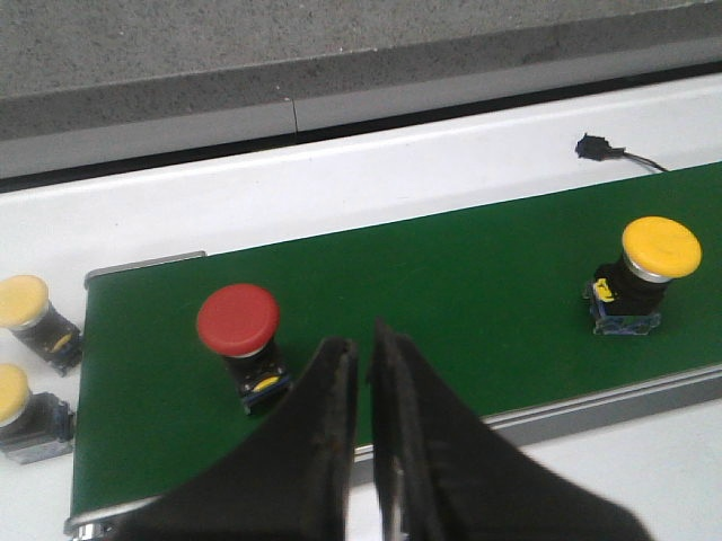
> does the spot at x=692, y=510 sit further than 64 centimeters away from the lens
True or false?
False
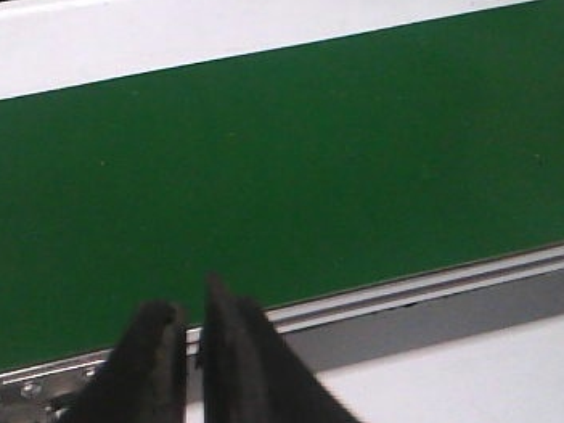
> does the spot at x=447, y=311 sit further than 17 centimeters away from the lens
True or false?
True
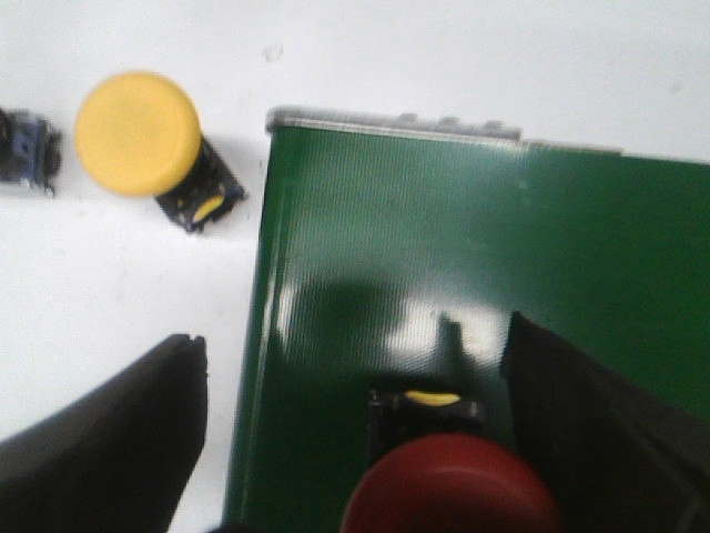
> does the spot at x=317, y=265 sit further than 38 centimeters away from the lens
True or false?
False
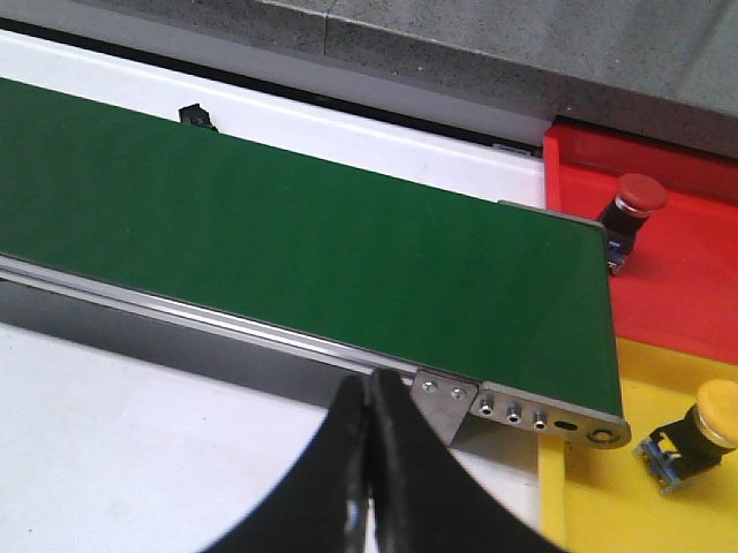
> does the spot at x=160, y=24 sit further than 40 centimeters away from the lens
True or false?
True
